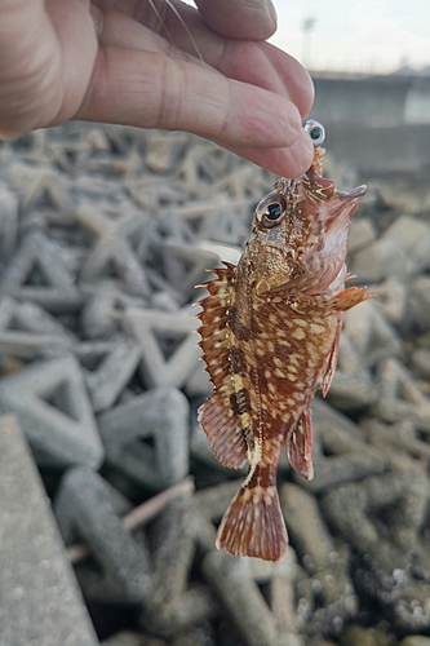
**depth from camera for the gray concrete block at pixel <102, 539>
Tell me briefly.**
About 4.59 m.

